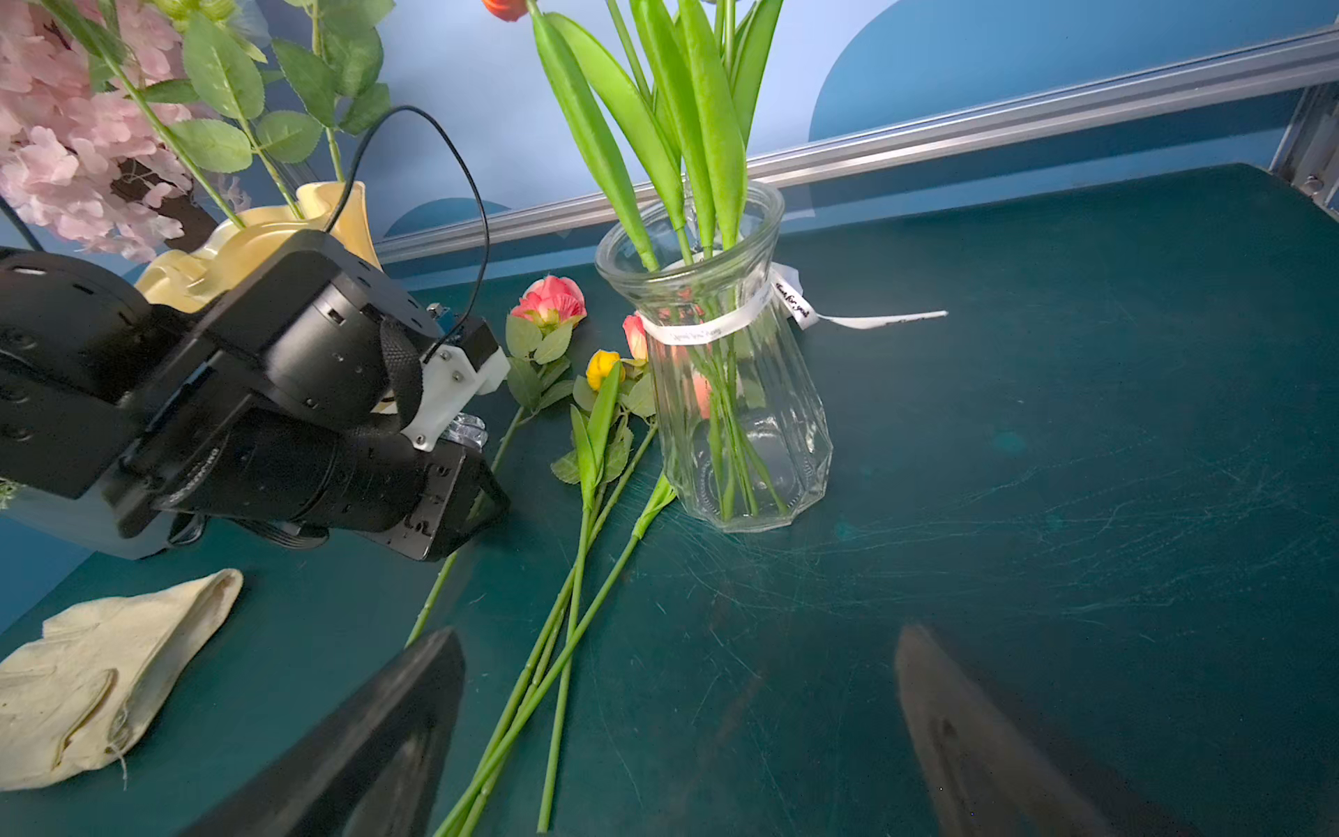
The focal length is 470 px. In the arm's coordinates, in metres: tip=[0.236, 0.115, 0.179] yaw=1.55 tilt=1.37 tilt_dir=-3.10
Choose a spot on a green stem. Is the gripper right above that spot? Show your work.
Green stem: at (583, 547)
Spot straight below the gripper: below the image
Error right in the image ~ -0.113 m
Error up in the image ~ 0.154 m
Image right, in the arm's axes = (cos(yaw), sin(yaw)) = (cos(1.55), sin(1.55)) = (0.021, 1.000)
Image up, in the arm's axes = (-sin(yaw), cos(yaw)) = (-1.000, 0.021)
Move = error right * image right + error up * image up = -0.113 * (0.021, 1.000) + 0.154 * (-1.000, 0.021) = (-0.156, -0.110) m
Target = tip + move = (0.236, 0.115) + (-0.156, -0.110) = (0.080, 0.005) m
Distance to move = sqrt((-0.156)**2 + (-0.110)**2) = 0.191 m
Lined up (within 0.02 m)? 0.191 >= 0.02, so no
